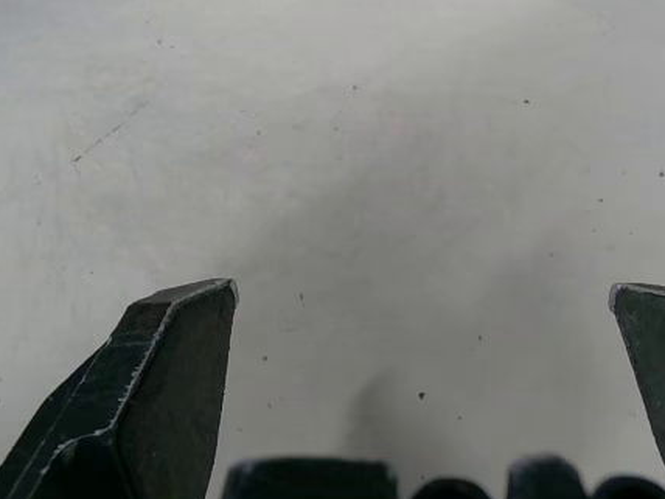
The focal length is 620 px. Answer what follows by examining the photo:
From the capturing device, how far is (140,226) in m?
0.182

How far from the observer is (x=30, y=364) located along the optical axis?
15.4 centimetres

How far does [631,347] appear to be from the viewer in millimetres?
94

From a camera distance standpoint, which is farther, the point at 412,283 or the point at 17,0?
the point at 17,0

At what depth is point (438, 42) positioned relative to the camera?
0.741 ft

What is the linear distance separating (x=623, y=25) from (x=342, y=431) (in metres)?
0.187

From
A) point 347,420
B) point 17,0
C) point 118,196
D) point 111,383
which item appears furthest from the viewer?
point 17,0

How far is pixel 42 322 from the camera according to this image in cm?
16.2

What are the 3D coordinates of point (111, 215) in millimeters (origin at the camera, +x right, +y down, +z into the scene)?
(-64, -10, 186)

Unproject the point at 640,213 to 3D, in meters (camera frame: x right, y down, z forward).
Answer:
(0.086, -0.010, 0.164)

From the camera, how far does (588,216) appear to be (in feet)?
0.543

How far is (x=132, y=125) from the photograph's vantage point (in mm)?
212

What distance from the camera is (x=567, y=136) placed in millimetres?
188

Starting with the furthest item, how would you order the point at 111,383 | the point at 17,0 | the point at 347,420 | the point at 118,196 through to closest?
the point at 17,0 → the point at 118,196 → the point at 347,420 → the point at 111,383

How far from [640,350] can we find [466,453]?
0.048 meters

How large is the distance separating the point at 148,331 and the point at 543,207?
0.419 feet

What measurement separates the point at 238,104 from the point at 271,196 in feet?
0.152

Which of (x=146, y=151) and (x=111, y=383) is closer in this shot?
(x=111, y=383)

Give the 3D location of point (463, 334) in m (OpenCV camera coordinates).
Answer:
(0.032, 0.021, 0.145)

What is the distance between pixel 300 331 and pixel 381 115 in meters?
0.086

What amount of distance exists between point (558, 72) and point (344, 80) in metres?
0.074

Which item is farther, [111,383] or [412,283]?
[412,283]

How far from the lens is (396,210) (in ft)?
0.576
